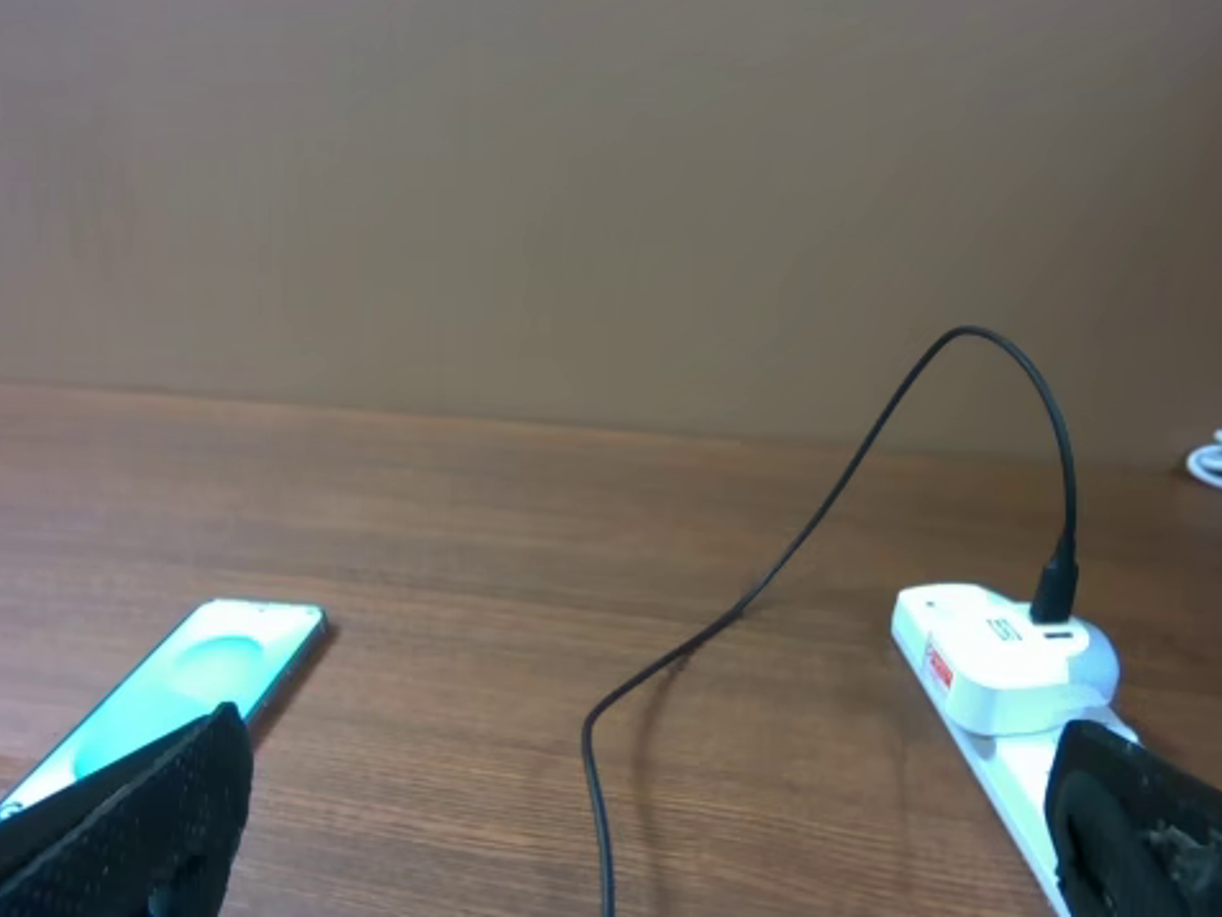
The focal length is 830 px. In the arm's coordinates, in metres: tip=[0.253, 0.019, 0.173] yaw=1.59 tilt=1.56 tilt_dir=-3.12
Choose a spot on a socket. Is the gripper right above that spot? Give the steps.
Socket: pixel (1005, 687)
Going straight down, the gripper lands: below the image
Offset right in the image ≈ 0.134 m
Offset up in the image ≈ 0.171 m
Image right, in the arm's axes = (cos(yaw), sin(yaw)) = (cos(1.59), sin(1.59)) = (-0.019, 1.000)
Image up, in the arm's axes = (-sin(yaw), cos(yaw)) = (-1.000, -0.019)
Move = offset right × image right + offset up × image up = 0.134 × (-0.019, 1.000) + 0.171 × (-1.000, -0.019) = (-0.174, 0.131) m
New position = tip + move = (0.253, 0.019) + (-0.174, 0.131) = (0.079, 0.150) m
Length of the move = √((-0.174)² + 0.131²) = 0.218 m
Lined up (within 0.02 m)? 0.218 ≥ 0.02, so no
